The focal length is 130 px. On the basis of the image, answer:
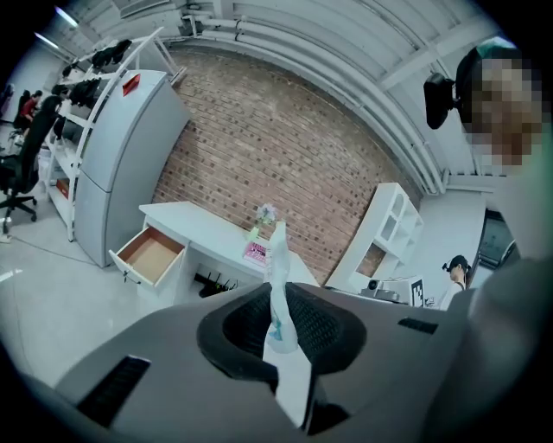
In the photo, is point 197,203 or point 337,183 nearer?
point 197,203

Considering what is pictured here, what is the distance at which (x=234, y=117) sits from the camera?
108.0 centimetres

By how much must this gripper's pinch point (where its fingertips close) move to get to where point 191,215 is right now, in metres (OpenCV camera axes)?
(-0.677, -0.096, 0.797)

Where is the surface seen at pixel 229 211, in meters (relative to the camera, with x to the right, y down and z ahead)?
(-0.478, -0.089, 1.248)

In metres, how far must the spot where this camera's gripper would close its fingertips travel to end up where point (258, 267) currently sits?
0.65

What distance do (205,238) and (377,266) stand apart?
226.5 cm

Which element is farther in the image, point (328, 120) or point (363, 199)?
point (363, 199)

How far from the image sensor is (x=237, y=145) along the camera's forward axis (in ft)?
3.75

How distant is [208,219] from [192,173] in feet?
1.75

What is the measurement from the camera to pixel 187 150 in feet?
3.50

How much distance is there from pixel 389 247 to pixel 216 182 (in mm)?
2050

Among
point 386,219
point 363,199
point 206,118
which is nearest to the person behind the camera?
point 206,118

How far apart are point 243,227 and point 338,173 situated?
3.933 feet

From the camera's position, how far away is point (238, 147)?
114.8 centimetres

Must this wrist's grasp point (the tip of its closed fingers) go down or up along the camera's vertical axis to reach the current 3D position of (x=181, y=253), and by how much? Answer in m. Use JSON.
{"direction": "down", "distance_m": 0.148}

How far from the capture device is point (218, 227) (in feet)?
3.20

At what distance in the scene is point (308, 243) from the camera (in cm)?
144.2

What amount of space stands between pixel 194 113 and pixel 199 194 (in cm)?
87.7

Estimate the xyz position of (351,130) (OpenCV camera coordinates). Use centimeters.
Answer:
(89.6, -110.0, 127.7)

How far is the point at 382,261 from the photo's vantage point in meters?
1.62

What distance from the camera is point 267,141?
117.8 cm

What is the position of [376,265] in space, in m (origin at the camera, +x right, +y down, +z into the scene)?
(1.509, 0.685, 1.661)

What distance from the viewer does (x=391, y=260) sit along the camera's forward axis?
1.50 meters

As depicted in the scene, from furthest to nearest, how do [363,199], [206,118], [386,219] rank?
1. [363,199]
2. [386,219]
3. [206,118]

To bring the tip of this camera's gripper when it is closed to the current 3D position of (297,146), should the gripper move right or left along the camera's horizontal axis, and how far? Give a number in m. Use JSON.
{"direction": "right", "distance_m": 0.199}

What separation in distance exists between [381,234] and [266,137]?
64.13 inches
